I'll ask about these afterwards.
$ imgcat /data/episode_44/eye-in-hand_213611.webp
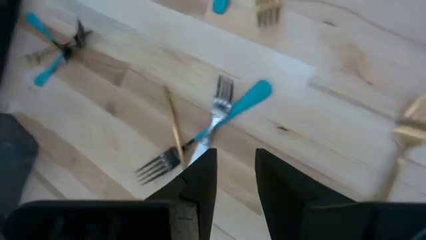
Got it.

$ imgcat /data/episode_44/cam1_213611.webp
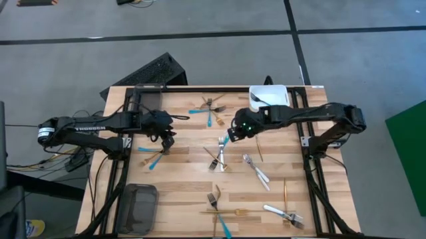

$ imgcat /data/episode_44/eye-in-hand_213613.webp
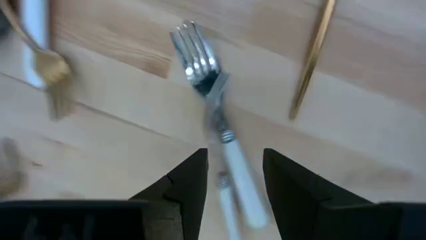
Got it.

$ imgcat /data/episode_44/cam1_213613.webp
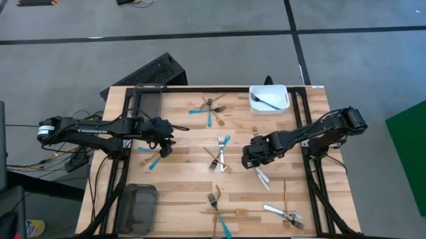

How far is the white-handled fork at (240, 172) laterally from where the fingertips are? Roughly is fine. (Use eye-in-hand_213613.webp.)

Approximately 1 centimetre right.

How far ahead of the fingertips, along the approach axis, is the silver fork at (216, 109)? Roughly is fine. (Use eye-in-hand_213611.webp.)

16 centimetres more.

